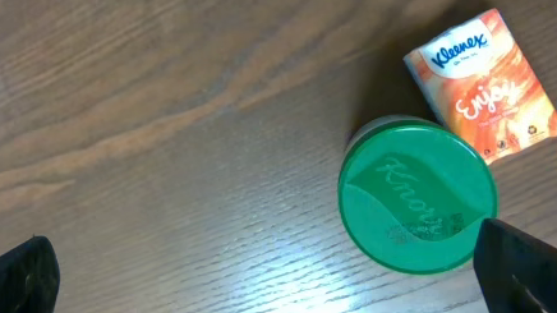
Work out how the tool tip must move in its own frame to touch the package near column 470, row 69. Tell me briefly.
It's 11.2cm to the right, 0.2cm up and 13.5cm forward.
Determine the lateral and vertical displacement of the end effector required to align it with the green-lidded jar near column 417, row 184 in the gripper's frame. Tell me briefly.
It's 6.8cm to the right and 2.9cm down.
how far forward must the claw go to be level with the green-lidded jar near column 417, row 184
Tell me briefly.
7.6cm along the approach axis.
